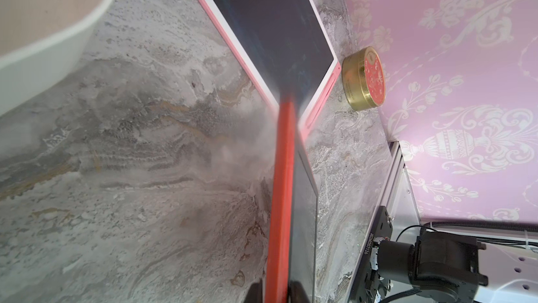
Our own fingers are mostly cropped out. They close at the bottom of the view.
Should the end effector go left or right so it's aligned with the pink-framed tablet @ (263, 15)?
Left

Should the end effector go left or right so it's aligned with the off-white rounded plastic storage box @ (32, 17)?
Left

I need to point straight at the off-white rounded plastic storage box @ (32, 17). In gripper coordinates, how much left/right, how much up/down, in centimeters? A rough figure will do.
Left: 13 centimeters, up: 10 centimeters

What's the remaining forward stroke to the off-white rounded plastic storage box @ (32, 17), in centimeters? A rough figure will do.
8 centimeters

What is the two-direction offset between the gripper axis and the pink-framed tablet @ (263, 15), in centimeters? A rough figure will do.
Left: 2 centimeters, up: 12 centimeters

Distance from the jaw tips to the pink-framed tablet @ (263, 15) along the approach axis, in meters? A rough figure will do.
0.23 meters

